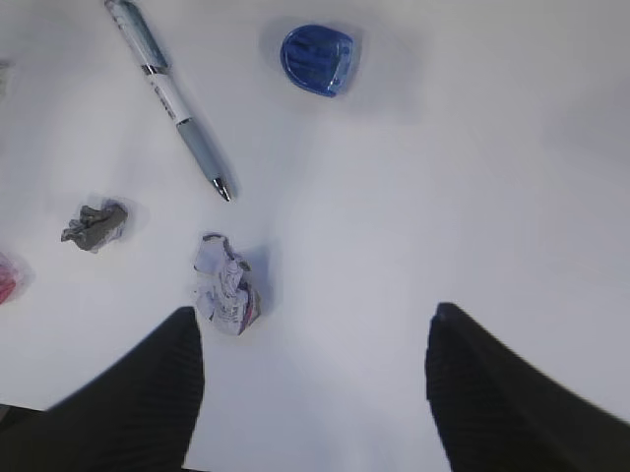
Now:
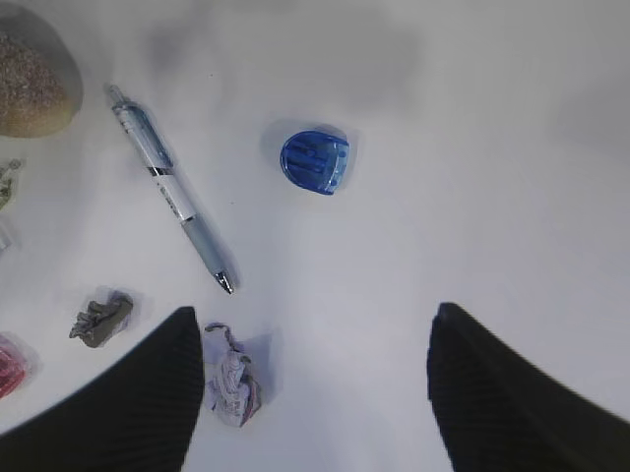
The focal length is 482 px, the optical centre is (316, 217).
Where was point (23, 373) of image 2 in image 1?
[13, 282]
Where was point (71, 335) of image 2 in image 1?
[63, 238]
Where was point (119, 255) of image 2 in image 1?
[112, 160]
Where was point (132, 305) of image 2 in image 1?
[126, 213]
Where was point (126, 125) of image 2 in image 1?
[119, 20]
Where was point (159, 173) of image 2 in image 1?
[154, 72]
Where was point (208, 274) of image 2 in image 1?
[205, 181]
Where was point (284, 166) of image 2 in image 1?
[285, 63]
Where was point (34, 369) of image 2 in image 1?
[26, 280]
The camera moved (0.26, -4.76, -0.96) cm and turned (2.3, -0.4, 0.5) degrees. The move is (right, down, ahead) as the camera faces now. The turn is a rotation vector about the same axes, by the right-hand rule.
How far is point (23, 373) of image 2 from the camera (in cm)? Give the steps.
Same point in image 1: (13, 282)
Lens distortion: small
Corrected for the turn = (13, 282) rotated by (-2.3, 0.4, -0.5) degrees = (16, 304)
Parallax in y = 304 − 373 = -69 px
Pixels from centre = 304 − 217 = 87 px
Depth = (focal length × move down − pixels from centre × move ahead) / parallax = (482 × (-4.76) − 87 × (-0.96)) / (-69) = (-2294.32 − (-83.52)) / (-69) = -2210.8 / (-69) = 32.0 cm
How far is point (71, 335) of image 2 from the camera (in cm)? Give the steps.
Same point in image 1: (63, 238)
Lens distortion: small
Corrected for the turn = (63, 238) rotated by (-2.3, 0.4, -0.5) degrees = (67, 260)
Parallax in y = 260 − 335 = -75 px
Pixels from centre = 260 − 217 = 43 px
Depth = (focal length × move down − pixels from centre × move ahead) / parallax = (482 × (-4.76) − 43 × (-0.96)) / (-75) = (-2294.32 − (-41.28)) / (-75) = -2253.04 / (-75) = 30.0 cm
